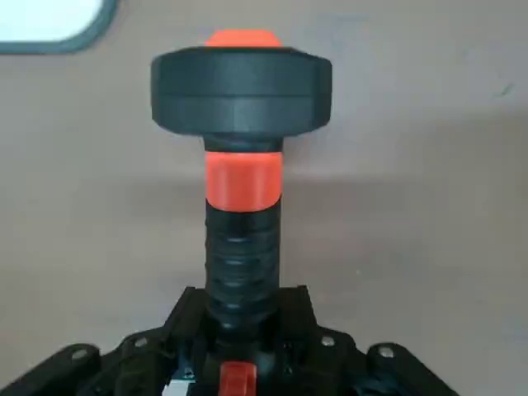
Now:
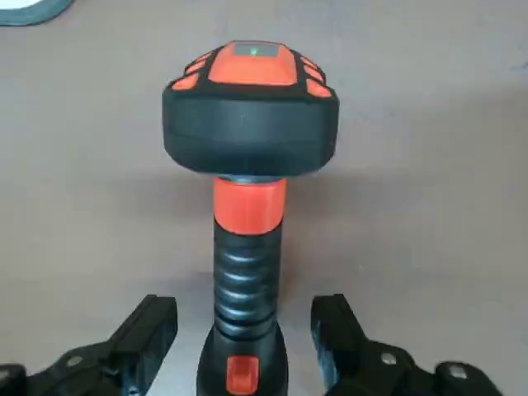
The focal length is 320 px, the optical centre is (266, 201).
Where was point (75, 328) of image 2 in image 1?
[96, 324]
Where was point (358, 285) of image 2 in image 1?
[355, 287]
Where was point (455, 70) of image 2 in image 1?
[443, 94]
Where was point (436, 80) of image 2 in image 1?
[426, 103]
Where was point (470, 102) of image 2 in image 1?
[457, 123]
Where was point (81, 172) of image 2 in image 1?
[105, 183]
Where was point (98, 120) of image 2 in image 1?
[122, 136]
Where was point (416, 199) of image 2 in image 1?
[408, 209]
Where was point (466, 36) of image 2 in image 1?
[452, 64]
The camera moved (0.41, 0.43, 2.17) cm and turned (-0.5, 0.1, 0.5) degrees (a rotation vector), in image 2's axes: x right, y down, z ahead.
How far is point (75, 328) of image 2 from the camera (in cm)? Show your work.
In image 1: (96, 324)
Lens distortion: small
Corrected for the turn = (96, 324) rotated by (0.5, -0.1, -0.5) degrees = (97, 322)
Shift in x = 97 - 75 = 22 px
Pixels from centre = 97 - 266 = -169 px
Depth = (focal length * move right - pixels from centre * move ahead) / shift = (320 * 0.41 - (-169) * 2.17) / 22 = (131.2 - (-366.73)) / 22 = 497.93 / 22 = 22.6 cm
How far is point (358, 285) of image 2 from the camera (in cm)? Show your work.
In image 1: (355, 287)
Lens distortion: small
Corrected for the turn = (355, 287) rotated by (0.5, -0.1, -0.5) degrees = (355, 283)
Shift in x = 355 - 358 = -3 px, too small to triangulate
Estimated depth ~ 21.4 cm
